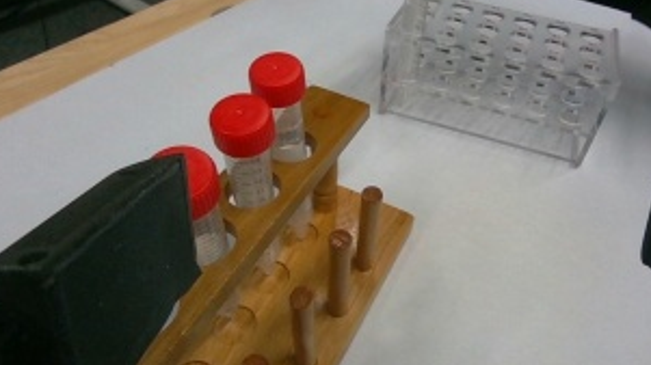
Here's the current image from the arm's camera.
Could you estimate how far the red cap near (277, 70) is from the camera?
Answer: About 0.175 meters.
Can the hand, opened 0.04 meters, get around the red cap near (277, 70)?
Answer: Yes.
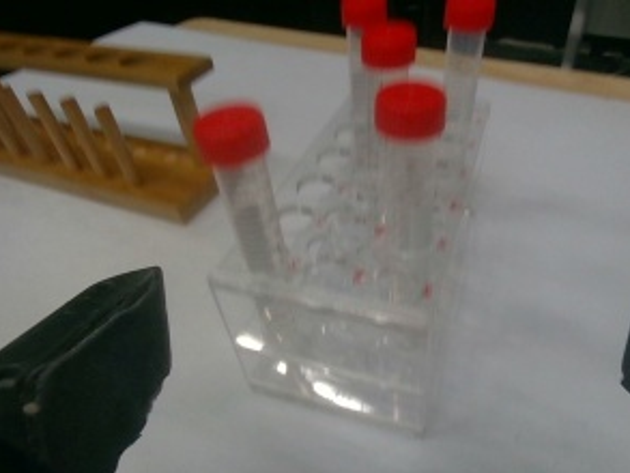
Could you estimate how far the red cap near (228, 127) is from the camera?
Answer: About 0.129 meters.
